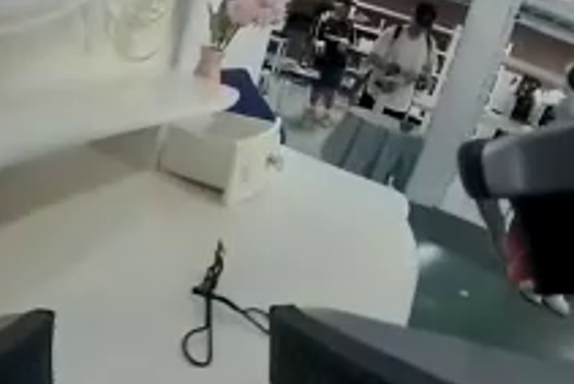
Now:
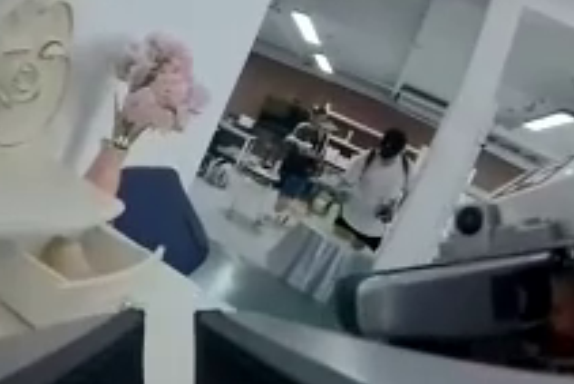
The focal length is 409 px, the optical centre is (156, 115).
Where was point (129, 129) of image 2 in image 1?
[228, 32]
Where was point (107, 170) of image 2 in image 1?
[211, 70]
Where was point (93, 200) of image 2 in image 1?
[217, 90]
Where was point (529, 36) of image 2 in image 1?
out of view
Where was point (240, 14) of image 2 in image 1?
out of view
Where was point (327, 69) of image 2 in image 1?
out of view
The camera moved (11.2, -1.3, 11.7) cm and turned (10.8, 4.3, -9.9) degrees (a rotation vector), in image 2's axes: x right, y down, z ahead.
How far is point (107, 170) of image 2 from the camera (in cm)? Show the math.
In image 1: (211, 70)
Lens distortion: small
With the camera's turn undone = (211, 70) rotated by (-10.8, -4.3, 9.9) degrees = (180, 154)
Disparity in x = 180 - 107 = 73 px
Pixels from centre = 180 - 156 = 24 px
Depth = (focal length * move right - pixels from centre * move ahead) / disparity = (409 * 11.2 - 24 * 11.7) / 73 = (4580.8 - 280.8) / 73 = 4300 / 73 = 58.9 cm
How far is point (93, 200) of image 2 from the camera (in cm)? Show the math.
In image 1: (217, 90)
Lens distortion: small
With the camera's turn undone = (217, 90) rotated by (-10.8, -4.3, 9.9) degrees = (183, 175)
Disparity in x = 183 - 93 = 90 px
Pixels from centre = 183 - 156 = 27 px
Depth = (focal length * move right - pixels from centre * move ahead) / disparity = (409 * 11.2 - 27 * 11.7) / 90 = (4580.8 - 315.9) / 90 = 4264.9 / 90 = 47.4 cm
